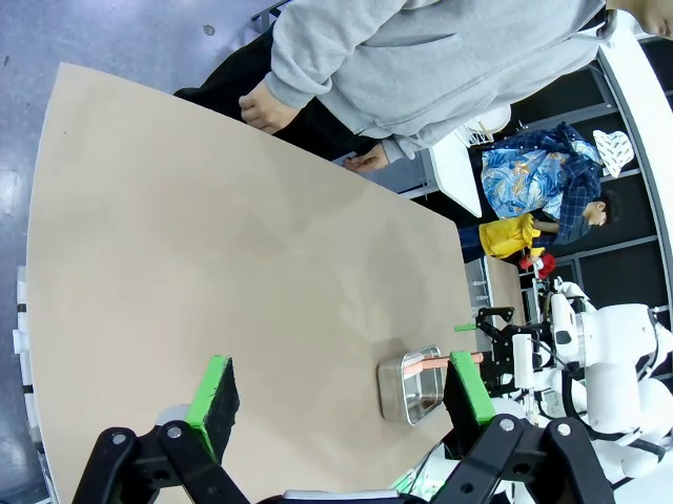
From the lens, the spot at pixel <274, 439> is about 42.8 cm away.
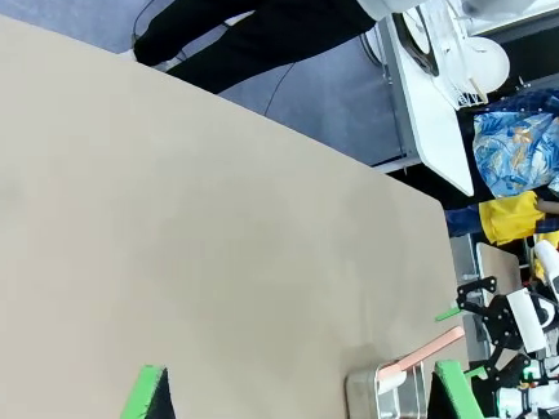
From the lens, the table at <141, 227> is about 42.1 cm away.
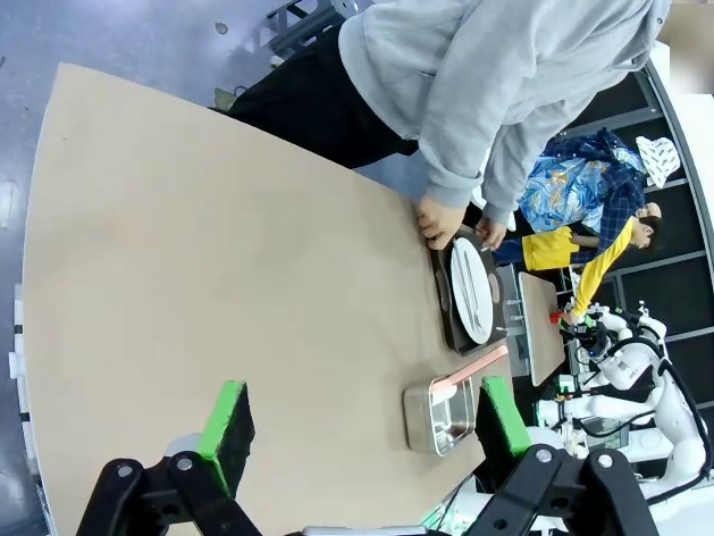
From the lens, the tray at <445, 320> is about 82.0 cm away.
